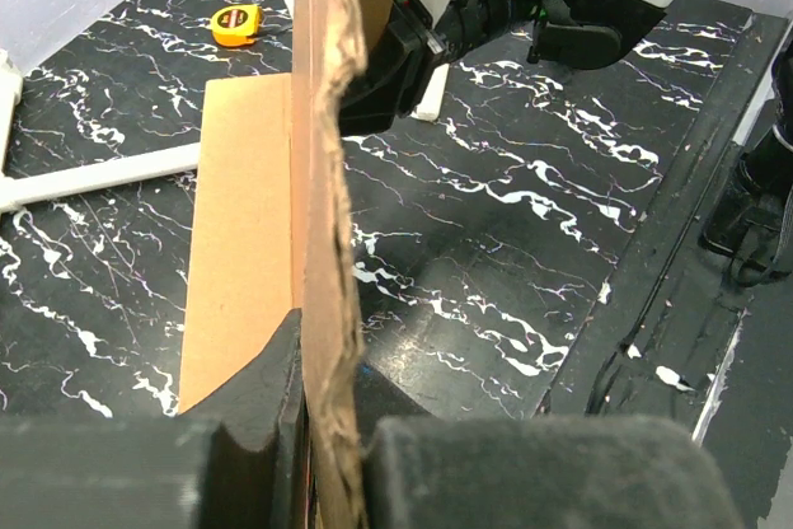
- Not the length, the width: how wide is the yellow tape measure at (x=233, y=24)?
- 6.0 cm
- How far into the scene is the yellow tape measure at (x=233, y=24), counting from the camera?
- 67.5 cm
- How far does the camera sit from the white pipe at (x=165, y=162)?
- 56.1 cm
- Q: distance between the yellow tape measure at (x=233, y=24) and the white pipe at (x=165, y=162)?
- 22.6 cm
